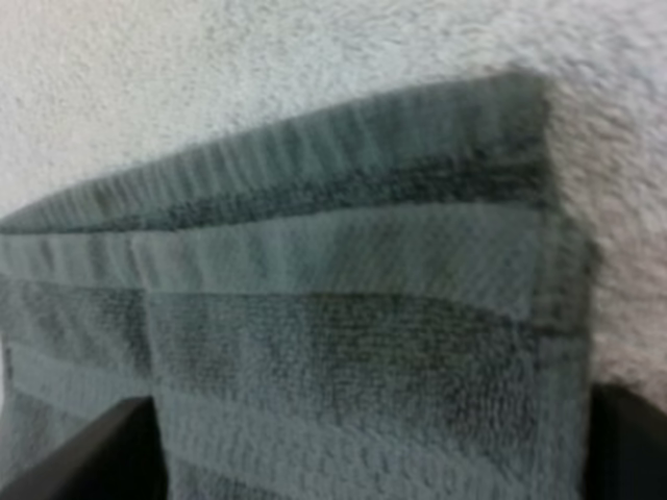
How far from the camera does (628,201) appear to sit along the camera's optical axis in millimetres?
98

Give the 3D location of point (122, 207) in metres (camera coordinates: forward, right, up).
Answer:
(0.179, -0.061, 0.015)

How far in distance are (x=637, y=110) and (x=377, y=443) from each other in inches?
3.13

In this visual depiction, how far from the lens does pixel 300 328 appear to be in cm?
13.9

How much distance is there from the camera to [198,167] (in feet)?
0.507

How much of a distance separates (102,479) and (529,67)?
0.283 feet

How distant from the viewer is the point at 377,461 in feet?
0.436

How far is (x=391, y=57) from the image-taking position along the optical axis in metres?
0.119

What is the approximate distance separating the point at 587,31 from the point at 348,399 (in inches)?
3.23

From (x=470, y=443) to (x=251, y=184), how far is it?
72mm

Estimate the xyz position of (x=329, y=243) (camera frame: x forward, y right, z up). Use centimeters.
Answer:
(13.0, -0.2, 0.3)

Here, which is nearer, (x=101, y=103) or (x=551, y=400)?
(x=551, y=400)

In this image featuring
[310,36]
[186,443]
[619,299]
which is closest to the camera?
[619,299]

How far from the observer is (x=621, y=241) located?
0.327 ft

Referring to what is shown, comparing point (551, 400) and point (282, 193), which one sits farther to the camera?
point (282, 193)

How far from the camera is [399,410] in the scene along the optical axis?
12.6 centimetres

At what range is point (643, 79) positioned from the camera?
93mm

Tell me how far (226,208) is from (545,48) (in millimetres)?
80

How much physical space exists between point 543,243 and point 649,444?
0.034 metres

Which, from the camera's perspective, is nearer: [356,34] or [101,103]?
[356,34]

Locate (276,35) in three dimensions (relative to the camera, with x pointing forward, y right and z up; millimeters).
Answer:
(137, -14, 48)

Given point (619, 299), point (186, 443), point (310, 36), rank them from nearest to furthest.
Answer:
point (619, 299) → point (310, 36) → point (186, 443)

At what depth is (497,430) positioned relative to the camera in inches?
4.44
